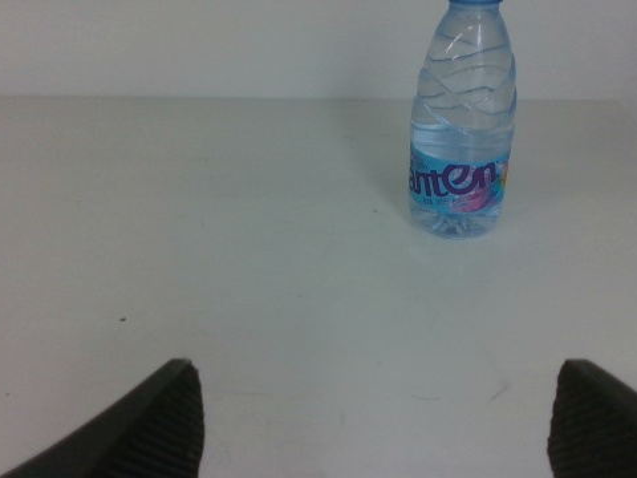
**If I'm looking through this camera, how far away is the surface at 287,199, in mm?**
458

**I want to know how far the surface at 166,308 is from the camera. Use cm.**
36.1

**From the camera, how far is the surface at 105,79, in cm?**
64.3

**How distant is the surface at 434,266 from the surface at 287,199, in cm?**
13.3

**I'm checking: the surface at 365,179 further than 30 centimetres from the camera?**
yep

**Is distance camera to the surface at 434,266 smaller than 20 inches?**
yep

